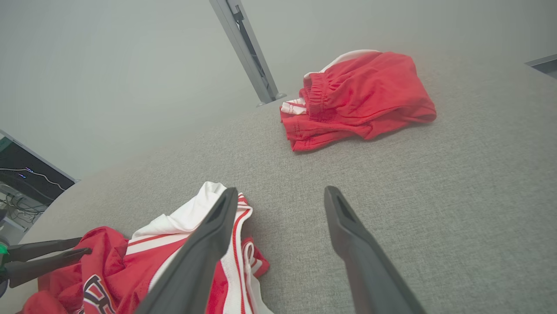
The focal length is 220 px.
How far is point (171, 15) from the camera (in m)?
0.553
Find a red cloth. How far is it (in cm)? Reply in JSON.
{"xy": [366, 97], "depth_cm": 23.7}
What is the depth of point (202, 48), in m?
0.608
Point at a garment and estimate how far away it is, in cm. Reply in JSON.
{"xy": [103, 286], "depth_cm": 20.7}
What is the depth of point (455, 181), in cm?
17.5
